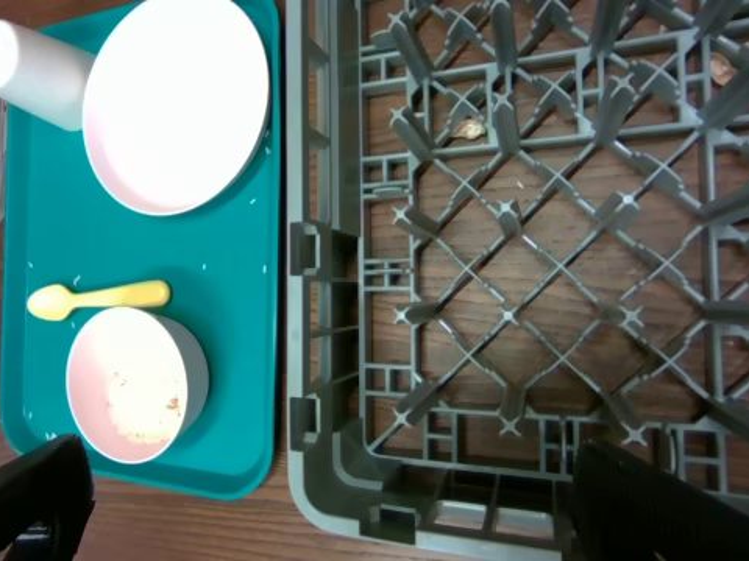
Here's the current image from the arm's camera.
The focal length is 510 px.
Counting pixel columns from the left edge, does the white cup come before the middle column?
yes
To tap the white cup on the edge nearest to the gripper, which edge should the gripper aim for, right or left as seen by the camera?
right
